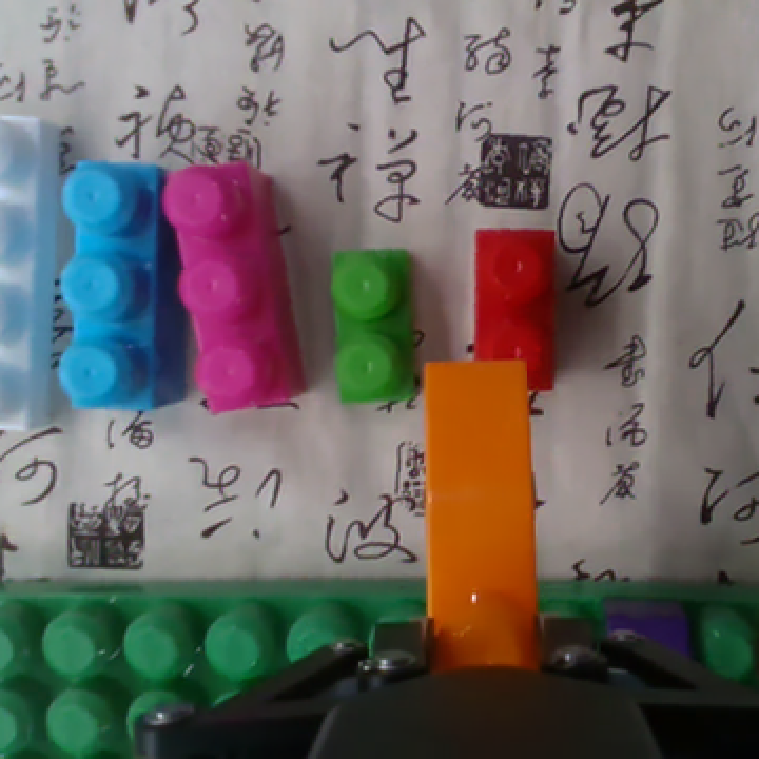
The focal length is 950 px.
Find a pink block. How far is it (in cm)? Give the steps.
Position in the image: (220, 197)
Edge pixels: (212, 168), (254, 406)
Span in the image = sqrt((254 - 212)**2 + (406 - 168)**2) = 242 px
Real span ~ 8.9 cm
Distance from the camera = focal length * real span / span in the image = 950 * 8.9 / 242 = 34.9 cm
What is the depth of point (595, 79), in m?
0.400
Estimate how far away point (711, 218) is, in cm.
40.4
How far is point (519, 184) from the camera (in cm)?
40.2
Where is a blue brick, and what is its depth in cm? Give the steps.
Position in the image: (121, 372)
Edge pixels: (122, 165), (122, 407)
Span in the image = 407 - 165 = 242 px
Real span ~ 9.0 cm
Distance from the camera = focal length * real span / span in the image = 950 * 9.0 / 242 = 35.3 cm
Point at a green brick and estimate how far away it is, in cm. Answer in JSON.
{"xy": [36, 663], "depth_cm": 38.8}
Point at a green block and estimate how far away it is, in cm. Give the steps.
Position in the image: (370, 281)
Edge pixels: (369, 252), (377, 402)
Span in the image = sqrt((377 - 369)**2 + (402 - 252)**2) = 150 px
Real span ~ 5.8 cm
Distance from the camera = focal length * real span / span in the image = 950 * 5.8 / 150 = 36.7 cm
